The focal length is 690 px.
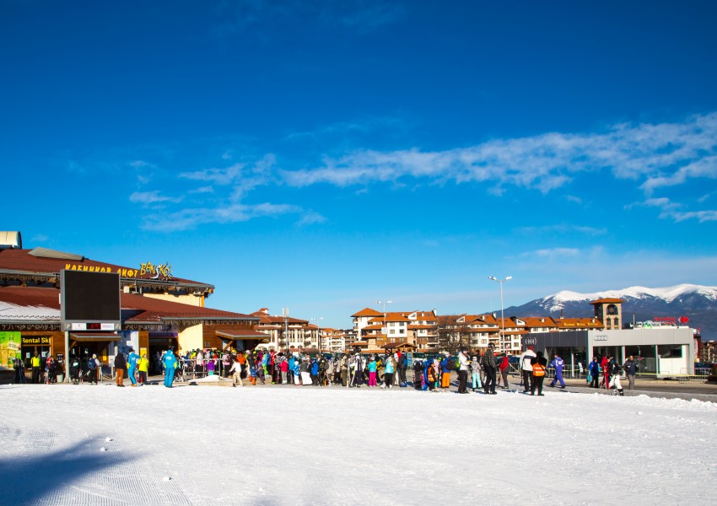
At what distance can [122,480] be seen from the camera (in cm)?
794

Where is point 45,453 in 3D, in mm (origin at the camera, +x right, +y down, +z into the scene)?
(-4340, 2782, 9625)

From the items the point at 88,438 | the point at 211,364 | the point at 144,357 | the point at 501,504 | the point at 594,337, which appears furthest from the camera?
the point at 594,337

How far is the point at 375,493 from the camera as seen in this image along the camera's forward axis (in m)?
7.83

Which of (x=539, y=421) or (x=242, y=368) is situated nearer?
(x=539, y=421)

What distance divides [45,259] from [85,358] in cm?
2194

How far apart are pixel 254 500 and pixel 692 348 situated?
123 feet

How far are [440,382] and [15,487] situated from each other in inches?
816

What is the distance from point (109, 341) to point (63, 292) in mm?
4675

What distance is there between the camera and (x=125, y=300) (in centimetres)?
4488

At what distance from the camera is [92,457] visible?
9.48 meters

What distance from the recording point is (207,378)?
28.5 meters

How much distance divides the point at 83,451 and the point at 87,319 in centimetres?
2294

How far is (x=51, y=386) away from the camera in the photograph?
24.5 metres

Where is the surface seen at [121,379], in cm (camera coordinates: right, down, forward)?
(-867, 462, 2539)

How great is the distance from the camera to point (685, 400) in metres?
20.6

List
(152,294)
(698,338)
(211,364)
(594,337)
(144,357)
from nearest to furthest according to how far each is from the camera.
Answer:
(144,357)
(211,364)
(594,337)
(152,294)
(698,338)

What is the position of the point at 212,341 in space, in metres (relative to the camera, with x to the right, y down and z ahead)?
(-9.49, 5.75, 45.22)

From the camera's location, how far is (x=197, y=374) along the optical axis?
33.6 metres

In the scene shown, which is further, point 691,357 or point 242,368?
point 691,357

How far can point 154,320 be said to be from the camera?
129 ft

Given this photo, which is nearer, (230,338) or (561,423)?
(561,423)

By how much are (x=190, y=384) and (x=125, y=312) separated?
14024mm
